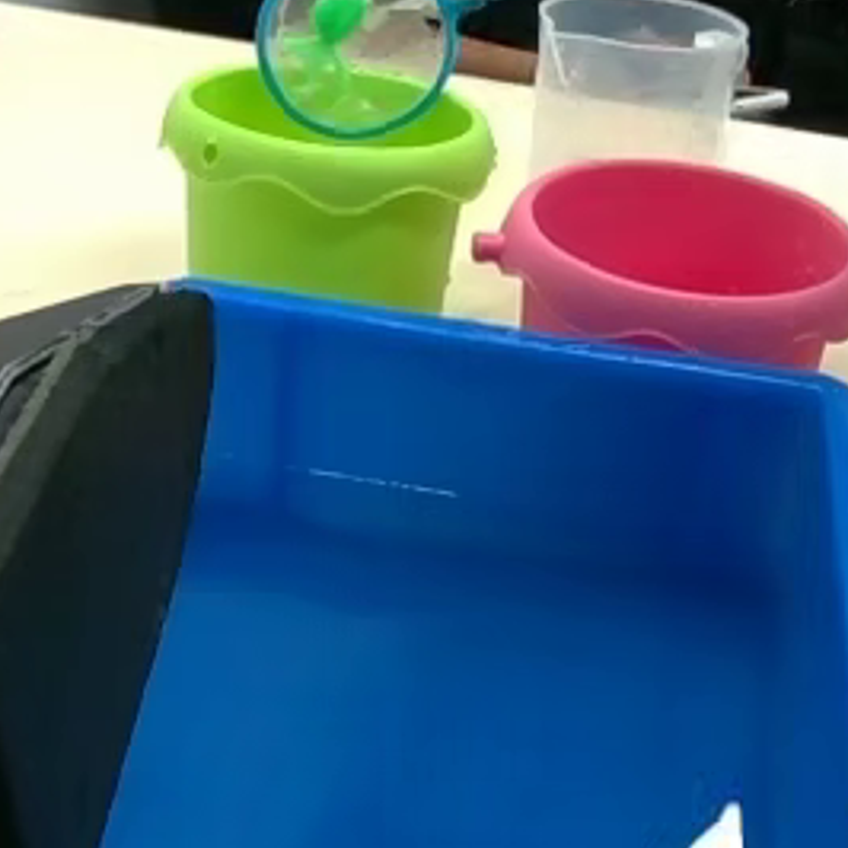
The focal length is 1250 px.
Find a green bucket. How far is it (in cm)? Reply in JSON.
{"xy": [304, 212], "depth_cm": 38.8}
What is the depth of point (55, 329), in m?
0.08
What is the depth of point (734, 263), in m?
0.38
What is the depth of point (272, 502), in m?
0.34
